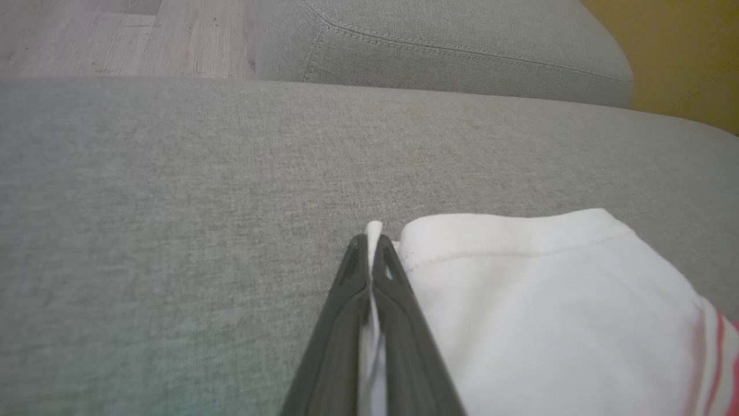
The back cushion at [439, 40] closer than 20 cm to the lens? No.
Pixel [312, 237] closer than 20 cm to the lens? Yes.
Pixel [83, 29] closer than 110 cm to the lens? Yes.
